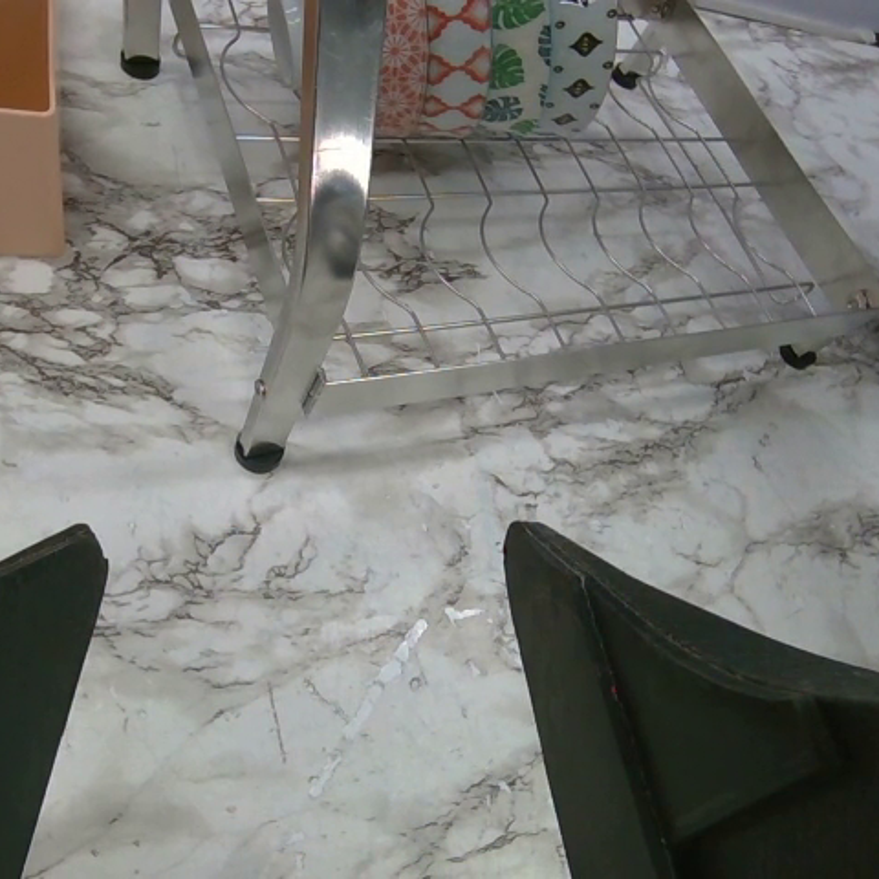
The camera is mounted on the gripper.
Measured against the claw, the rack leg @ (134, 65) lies left.
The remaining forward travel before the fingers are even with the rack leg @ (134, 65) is 368 mm.
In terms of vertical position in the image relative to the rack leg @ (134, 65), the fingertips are further down.
